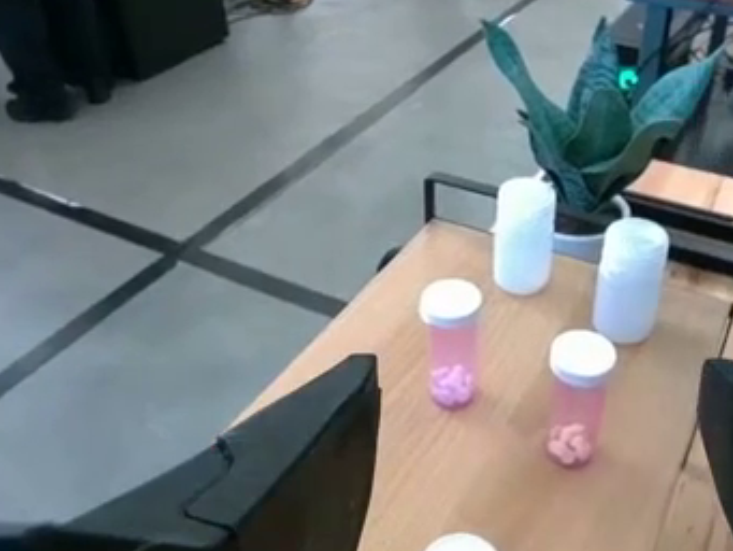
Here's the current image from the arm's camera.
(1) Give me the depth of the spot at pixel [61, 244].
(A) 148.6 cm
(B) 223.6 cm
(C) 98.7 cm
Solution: B
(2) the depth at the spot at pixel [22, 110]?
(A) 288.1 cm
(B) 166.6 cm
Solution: A
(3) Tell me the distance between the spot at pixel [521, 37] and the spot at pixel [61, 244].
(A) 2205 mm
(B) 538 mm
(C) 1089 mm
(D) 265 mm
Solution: A
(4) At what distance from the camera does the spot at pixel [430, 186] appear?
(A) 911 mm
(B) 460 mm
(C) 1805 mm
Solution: B
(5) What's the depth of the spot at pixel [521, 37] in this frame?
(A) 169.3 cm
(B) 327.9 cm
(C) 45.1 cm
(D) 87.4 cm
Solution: B
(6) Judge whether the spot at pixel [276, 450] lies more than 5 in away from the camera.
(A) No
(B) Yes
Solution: A
